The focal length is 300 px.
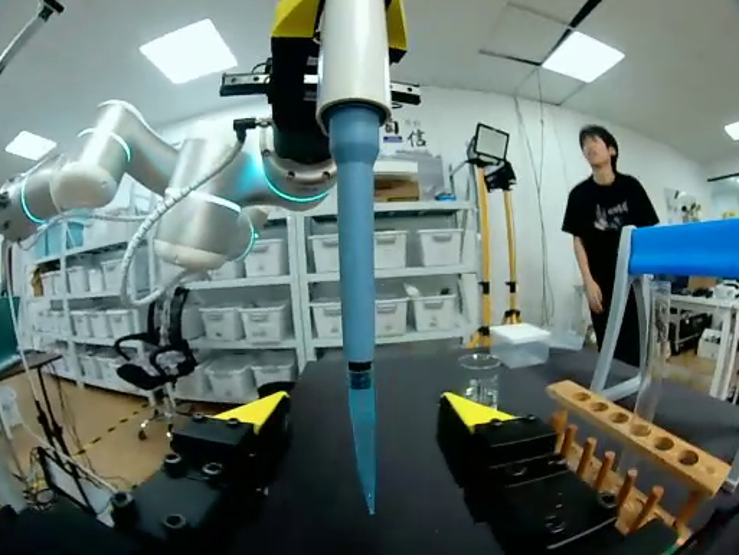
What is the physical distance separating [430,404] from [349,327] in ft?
1.392

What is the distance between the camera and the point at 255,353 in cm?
215.3

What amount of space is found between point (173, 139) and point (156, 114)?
346mm

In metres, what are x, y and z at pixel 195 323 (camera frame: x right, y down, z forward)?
(-1.250, 0.322, 1.910)

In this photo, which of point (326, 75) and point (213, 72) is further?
point (213, 72)

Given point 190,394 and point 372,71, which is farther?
point 190,394

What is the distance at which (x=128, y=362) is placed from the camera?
1.455 metres

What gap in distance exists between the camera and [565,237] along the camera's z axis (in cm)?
240.1

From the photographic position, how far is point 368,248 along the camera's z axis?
0.090 m

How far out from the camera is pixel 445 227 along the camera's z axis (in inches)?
91.05

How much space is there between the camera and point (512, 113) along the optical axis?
7.840 ft

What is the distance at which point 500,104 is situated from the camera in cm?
238.7

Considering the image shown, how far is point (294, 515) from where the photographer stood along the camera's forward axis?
0.710ft

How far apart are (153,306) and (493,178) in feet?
8.485

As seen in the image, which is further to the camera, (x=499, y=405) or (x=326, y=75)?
(x=499, y=405)

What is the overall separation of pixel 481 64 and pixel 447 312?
6.737ft

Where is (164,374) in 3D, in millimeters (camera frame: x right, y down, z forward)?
(-1129, 523, 1340)

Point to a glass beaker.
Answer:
(481, 376)
